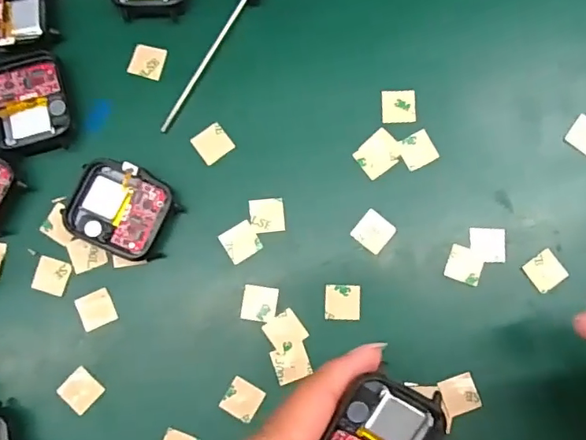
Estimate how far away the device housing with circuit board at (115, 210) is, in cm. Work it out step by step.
Edge pixels: (75, 188), (160, 233)
True size ~ 4.3 cm
Size in pixels = sqrt((160 - 75)**2 + (233 - 188)**2) = 96 px
Focal length ~ 520 px
Depth = focal length * true size / size in pixels = 520 * 4.3 / 96 = 23.3 cm
